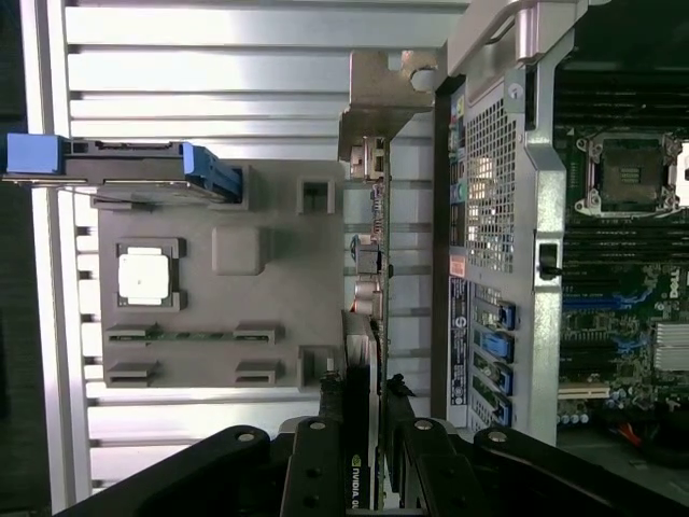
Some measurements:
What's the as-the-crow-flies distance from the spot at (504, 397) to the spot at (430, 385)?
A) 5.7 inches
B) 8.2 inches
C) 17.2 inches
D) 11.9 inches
A
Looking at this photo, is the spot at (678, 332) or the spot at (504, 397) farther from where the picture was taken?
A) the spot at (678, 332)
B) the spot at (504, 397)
A
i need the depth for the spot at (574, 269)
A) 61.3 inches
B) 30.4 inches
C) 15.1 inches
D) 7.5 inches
C
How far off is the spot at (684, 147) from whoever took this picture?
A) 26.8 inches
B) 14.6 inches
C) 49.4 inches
B
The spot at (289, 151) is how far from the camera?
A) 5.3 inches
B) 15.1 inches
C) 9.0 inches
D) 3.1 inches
B
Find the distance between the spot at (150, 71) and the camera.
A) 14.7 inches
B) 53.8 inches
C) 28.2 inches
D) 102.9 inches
A
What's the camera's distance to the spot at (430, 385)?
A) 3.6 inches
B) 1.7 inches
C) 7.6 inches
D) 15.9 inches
D
